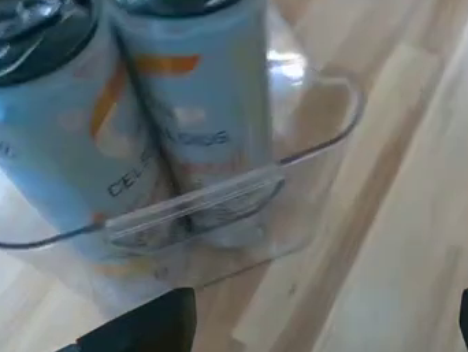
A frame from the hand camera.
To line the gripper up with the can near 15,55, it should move 0.090 m left and 0.060 m up.
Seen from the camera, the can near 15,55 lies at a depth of 0.125 m.
